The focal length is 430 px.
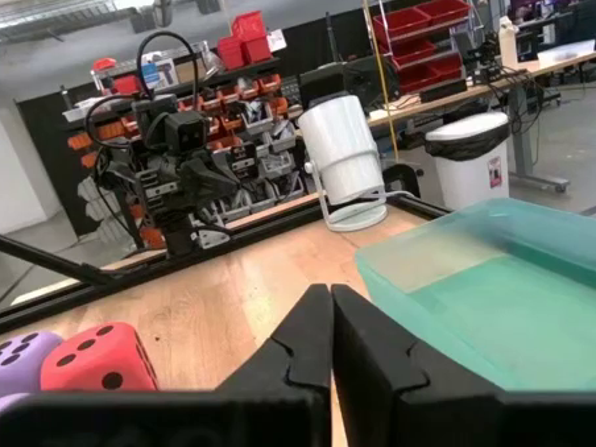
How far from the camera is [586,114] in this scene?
431.7 cm

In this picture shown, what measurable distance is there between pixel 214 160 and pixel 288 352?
54.6 cm

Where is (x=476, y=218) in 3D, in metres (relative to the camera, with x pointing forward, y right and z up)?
(0.490, 0.196, 0.005)

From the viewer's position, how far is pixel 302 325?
0.273ft

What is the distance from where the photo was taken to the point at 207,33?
15.894 ft

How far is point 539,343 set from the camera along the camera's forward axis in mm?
377

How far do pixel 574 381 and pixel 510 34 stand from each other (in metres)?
3.087

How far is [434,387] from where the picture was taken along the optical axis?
6.1cm

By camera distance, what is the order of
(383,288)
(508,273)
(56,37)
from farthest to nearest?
(56,37)
(508,273)
(383,288)

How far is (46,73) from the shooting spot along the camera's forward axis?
479.4cm

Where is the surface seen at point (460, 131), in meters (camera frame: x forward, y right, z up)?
(2.591, 0.941, 0.532)

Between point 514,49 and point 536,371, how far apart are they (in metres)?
3.078

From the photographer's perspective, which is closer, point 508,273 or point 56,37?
point 508,273

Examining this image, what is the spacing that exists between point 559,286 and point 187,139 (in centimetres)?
46.2

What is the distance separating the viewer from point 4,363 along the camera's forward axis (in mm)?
417

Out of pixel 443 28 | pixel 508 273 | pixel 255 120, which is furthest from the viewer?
pixel 443 28

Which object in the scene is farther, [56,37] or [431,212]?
[56,37]

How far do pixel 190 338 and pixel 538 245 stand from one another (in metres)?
0.409

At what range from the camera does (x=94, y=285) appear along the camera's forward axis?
753 millimetres

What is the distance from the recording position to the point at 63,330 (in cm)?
66.1

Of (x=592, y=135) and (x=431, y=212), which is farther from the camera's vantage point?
(x=592, y=135)

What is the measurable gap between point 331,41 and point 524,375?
166.80 inches

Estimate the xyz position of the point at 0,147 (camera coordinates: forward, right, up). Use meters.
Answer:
(4.810, -3.314, 0.852)
